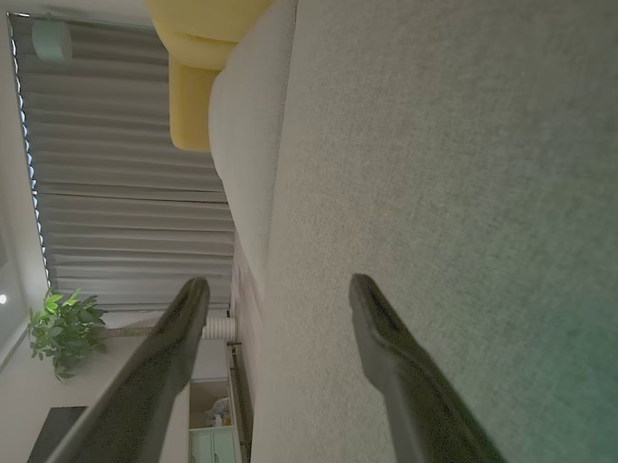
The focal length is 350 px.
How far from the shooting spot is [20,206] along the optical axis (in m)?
3.225

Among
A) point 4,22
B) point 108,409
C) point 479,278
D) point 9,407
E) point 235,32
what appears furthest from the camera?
point 4,22

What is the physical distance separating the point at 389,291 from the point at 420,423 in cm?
10.0

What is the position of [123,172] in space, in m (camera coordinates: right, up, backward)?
(-1.902, 0.611, -3.436)

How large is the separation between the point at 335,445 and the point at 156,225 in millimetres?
3888

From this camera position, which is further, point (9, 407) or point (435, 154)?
point (9, 407)

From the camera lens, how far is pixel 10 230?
3.253 meters

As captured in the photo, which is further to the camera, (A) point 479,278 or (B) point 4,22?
(B) point 4,22

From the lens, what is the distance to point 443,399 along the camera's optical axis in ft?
0.210

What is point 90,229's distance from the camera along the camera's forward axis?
3.526 meters

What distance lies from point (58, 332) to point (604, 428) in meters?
3.654

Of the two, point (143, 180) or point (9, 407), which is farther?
point (143, 180)

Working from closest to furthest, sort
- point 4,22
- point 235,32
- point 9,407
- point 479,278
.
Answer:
point 479,278 < point 235,32 < point 9,407 < point 4,22

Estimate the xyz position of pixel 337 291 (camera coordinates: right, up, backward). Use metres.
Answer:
(0.017, -0.036, -0.207)

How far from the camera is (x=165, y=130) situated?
342.2cm

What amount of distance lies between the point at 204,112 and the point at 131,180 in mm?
1372

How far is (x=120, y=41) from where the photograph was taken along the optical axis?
3089mm

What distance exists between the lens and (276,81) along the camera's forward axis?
22.27 inches

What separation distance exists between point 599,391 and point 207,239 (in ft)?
13.155

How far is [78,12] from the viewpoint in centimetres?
261.4

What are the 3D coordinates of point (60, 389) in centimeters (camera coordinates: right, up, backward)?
(-217.6, -138.1, -271.4)

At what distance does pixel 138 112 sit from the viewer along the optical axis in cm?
330.6

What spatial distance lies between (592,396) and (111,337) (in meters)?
4.000
